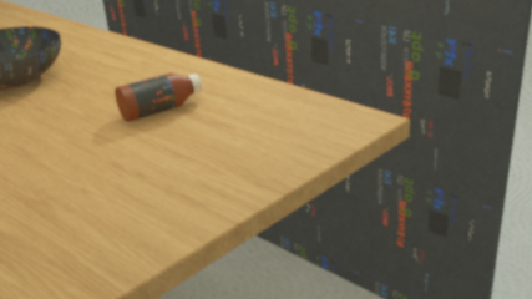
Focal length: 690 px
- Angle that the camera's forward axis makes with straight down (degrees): 63
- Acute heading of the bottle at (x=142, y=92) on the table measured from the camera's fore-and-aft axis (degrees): 60
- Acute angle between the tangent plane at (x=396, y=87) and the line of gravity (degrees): 0
